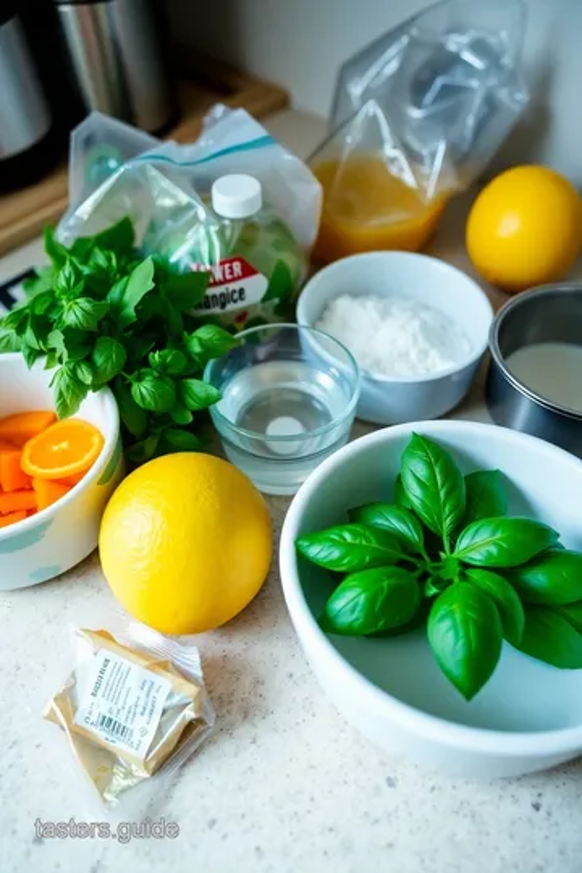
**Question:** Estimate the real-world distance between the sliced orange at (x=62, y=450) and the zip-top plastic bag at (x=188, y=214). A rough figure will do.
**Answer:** ~16 centimeters

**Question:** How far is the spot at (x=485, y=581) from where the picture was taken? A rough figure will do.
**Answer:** ~55 centimeters

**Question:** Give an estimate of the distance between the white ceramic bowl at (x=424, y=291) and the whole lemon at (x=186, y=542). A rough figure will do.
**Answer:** ~25 centimeters

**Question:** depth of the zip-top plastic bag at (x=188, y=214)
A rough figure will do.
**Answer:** ~71 centimeters

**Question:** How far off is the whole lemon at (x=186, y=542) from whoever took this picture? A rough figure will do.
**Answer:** ~58 centimeters

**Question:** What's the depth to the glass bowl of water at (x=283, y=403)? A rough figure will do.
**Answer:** ~71 centimeters

